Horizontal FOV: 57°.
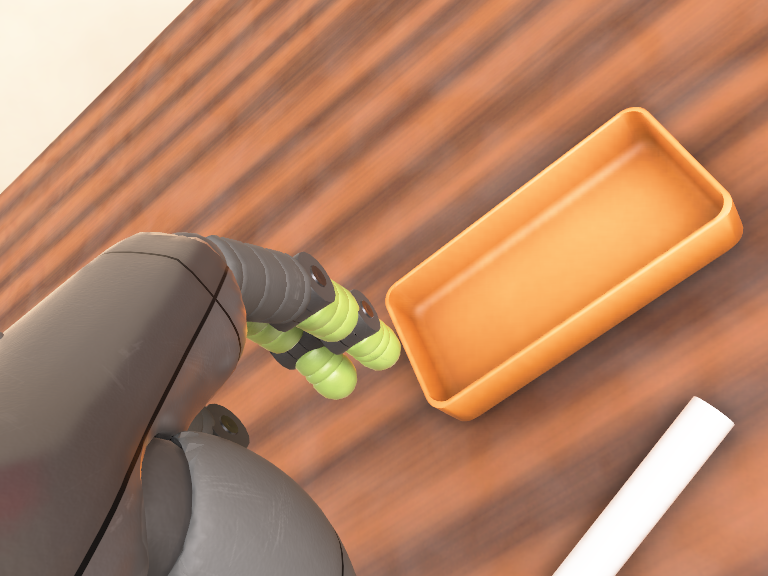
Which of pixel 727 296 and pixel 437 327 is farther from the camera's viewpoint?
pixel 437 327

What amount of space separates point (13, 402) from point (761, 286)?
0.977 ft

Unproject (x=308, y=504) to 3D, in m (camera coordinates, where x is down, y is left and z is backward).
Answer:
(0.033, 0.011, -0.107)

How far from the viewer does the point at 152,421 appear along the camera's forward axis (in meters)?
0.097

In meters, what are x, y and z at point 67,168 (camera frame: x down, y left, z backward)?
(-0.128, 0.338, -0.752)

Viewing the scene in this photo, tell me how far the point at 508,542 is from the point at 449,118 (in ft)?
0.851

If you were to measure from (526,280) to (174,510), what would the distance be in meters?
0.290

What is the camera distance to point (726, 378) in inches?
11.54

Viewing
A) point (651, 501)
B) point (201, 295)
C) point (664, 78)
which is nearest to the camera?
point (201, 295)

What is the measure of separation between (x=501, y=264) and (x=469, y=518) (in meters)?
0.130

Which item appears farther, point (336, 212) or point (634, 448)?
point (336, 212)

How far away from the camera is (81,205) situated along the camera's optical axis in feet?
2.289

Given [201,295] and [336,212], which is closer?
[201,295]

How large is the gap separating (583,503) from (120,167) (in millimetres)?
551

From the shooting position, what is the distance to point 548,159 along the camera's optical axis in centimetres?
39.1

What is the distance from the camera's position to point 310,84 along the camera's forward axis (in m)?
0.554

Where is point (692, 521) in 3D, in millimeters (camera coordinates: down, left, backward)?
(93, -122, -279)

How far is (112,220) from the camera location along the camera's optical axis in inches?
25.56

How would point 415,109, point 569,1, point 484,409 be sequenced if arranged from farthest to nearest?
point 415,109 → point 569,1 → point 484,409

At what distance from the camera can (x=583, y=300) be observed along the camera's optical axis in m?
0.339

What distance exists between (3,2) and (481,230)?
3.455 ft

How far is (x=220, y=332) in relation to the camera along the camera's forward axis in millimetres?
122

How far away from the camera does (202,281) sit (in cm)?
12.6
